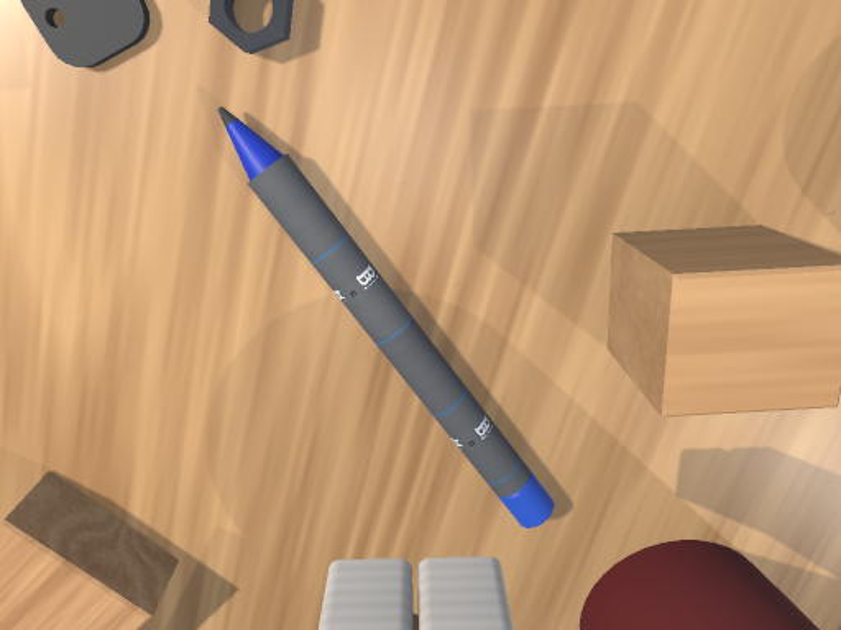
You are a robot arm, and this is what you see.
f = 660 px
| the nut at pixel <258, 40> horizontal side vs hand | left |
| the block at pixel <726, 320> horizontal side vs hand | right |
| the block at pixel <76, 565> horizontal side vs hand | left |
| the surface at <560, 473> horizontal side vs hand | right |
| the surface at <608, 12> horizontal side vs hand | right |
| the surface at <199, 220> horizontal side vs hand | left |
